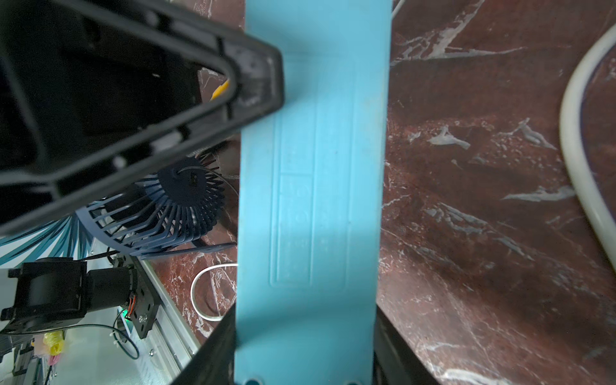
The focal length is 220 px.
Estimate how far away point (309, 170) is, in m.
0.07
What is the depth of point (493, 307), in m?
0.13
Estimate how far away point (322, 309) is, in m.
0.08
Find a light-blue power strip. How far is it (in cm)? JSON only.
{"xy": [313, 151], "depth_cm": 7.5}
